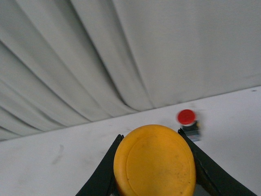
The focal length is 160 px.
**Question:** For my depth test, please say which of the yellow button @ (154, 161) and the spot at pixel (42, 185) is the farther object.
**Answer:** the spot at pixel (42, 185)

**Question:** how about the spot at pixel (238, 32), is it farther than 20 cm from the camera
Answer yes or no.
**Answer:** yes

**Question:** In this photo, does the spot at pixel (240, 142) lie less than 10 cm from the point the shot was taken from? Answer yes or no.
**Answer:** no

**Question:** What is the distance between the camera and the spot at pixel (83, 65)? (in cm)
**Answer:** The depth is 35.0 cm.

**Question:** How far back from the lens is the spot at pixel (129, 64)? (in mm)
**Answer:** The spot at pixel (129, 64) sits about 349 mm away.

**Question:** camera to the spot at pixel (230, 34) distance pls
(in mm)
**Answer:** That's 289 mm.

